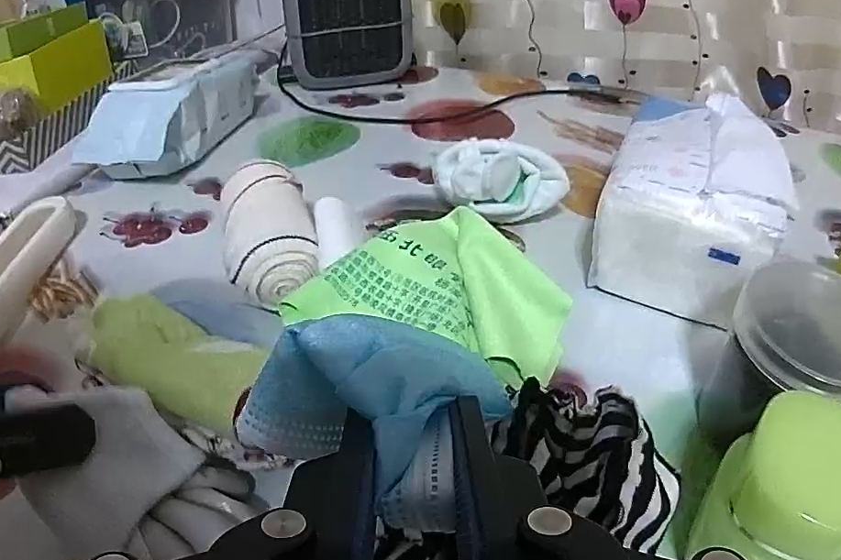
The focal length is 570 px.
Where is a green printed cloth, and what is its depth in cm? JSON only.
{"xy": [448, 275], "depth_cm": 21.6}
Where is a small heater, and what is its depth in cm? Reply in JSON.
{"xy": [347, 2], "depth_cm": 46.6}
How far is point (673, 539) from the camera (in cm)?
16.2
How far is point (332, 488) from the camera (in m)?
0.087
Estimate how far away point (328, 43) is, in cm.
48.8
